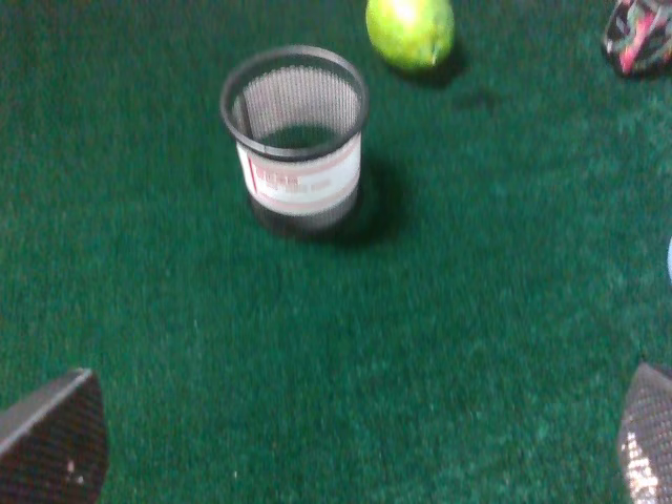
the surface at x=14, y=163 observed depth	47.7 cm.
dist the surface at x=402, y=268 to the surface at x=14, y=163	29.8 cm.
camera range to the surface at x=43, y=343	40.2 cm.
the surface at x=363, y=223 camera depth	44.8 cm.
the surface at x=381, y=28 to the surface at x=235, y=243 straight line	20.3 cm.
